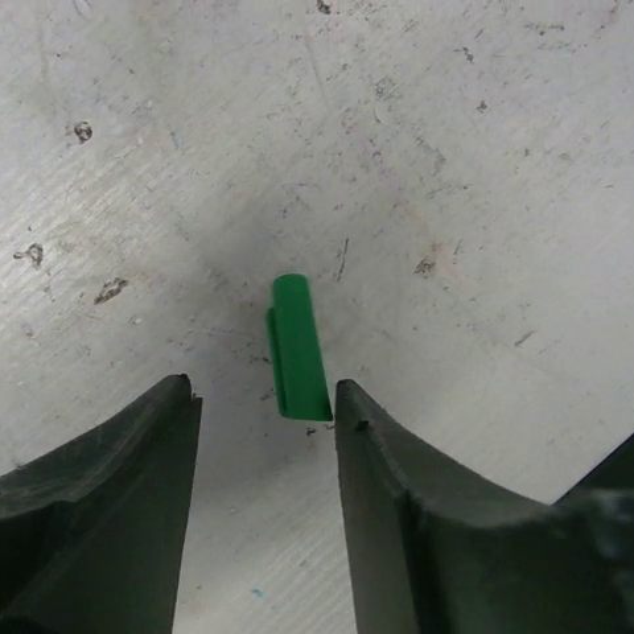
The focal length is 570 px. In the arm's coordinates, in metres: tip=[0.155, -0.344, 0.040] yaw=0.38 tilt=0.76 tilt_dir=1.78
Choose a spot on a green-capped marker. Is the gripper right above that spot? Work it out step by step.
Green-capped marker: at (293, 337)
Spot straight below the gripper: (250, 366)
Offset right in the image: about 0.012 m
Offset up in the image: about 0.010 m
Image right, in the arm's axes = (cos(yaw), sin(yaw)) = (cos(0.38), sin(0.38)) = (0.929, 0.371)
Image up, in the arm's axes = (-sin(yaw), cos(yaw)) = (-0.371, 0.929)
Move = offset right * image right + offset up * image up = 0.012 * (0.929, 0.371) + 0.010 * (-0.371, 0.929) = (0.007, 0.014) m
Goal = tip + move = (0.155, -0.344) + (0.007, 0.014) = (0.162, -0.330) m
Length of the move = sqrt(0.007^2 + 0.014^2) = 0.016 m
Lined up (within 0.02 m)? 0.016 < 0.02, so yes
